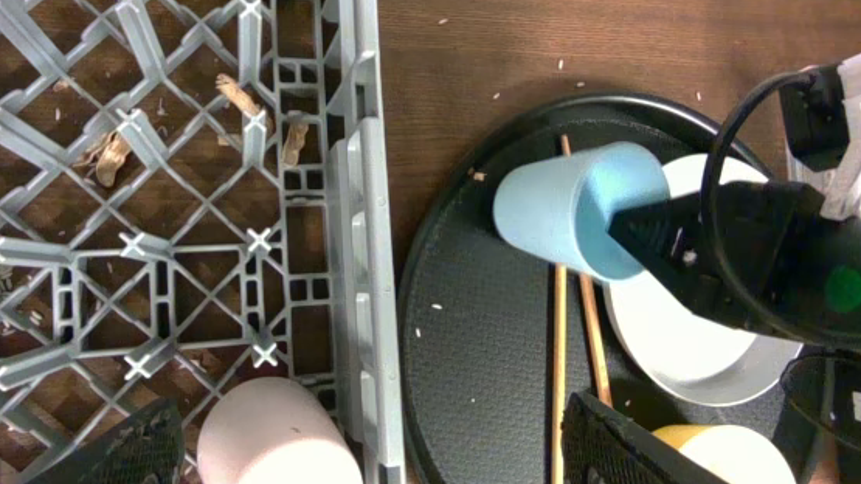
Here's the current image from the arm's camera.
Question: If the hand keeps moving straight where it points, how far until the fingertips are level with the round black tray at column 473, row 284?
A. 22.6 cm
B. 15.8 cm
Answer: A

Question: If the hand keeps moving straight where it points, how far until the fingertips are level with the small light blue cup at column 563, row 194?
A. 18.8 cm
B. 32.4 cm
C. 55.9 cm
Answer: A

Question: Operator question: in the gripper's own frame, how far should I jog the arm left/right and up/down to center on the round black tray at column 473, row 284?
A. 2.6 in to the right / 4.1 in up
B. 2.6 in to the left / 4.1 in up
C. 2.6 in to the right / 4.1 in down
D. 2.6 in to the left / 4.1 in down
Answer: C

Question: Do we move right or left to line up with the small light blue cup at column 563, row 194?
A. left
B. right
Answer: B

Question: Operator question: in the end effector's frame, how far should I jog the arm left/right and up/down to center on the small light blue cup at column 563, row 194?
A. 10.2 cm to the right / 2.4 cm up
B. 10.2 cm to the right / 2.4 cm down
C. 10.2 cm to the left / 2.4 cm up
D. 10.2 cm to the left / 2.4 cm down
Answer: B

